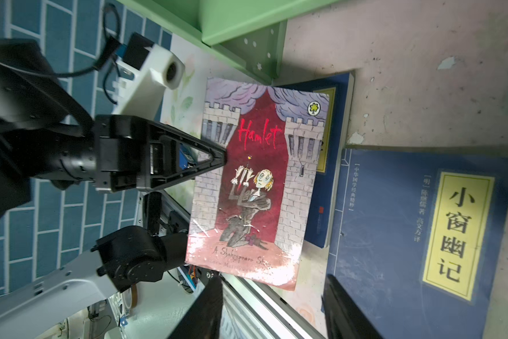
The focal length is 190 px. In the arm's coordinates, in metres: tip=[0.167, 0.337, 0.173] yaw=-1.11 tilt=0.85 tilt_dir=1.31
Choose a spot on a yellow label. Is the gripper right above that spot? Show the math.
Yellow label: pixel (465, 192)
Going straight down, the gripper lands at: (357, 230)
Gap right in the image ≈ 0.083 m
Gap up in the image ≈ 0.040 m
Image right, in the arm's axes = (cos(yaw), sin(yaw)) = (cos(-1.11), sin(-1.11)) = (0.445, -0.896)
Image up, in the arm's axes = (-sin(yaw), cos(yaw)) = (0.896, 0.445)
Move = gap right * image right + gap up * image up = 0.083 * (0.445, -0.896) + 0.040 * (0.896, 0.445) = (0.073, -0.057) m
Goal = tip + move = (0.167, 0.337) + (0.073, -0.057) = (0.240, 0.280) m
Distance to move = sqrt(0.073^2 + (-0.057)^2) = 0.093 m
Lined up (within 0.02 m)? 0.093 >= 0.02, so no
